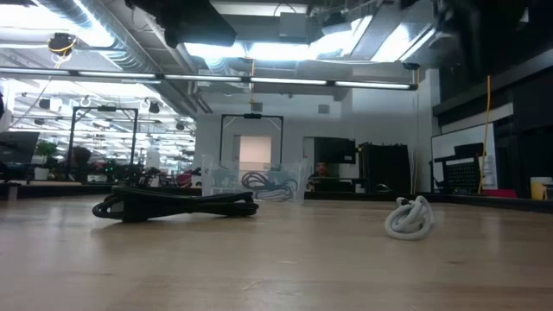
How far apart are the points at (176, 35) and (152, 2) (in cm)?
10.9
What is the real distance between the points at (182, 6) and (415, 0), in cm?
27.1
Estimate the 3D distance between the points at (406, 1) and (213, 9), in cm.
23.5
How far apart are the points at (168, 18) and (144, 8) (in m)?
0.037
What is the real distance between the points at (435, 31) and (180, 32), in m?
0.349
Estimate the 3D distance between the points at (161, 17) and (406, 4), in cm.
30.2
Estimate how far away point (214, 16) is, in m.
0.376
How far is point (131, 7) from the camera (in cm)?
37.9
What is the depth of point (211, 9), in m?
0.371
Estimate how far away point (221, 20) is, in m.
0.381
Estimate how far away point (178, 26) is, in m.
0.403
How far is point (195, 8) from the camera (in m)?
0.367
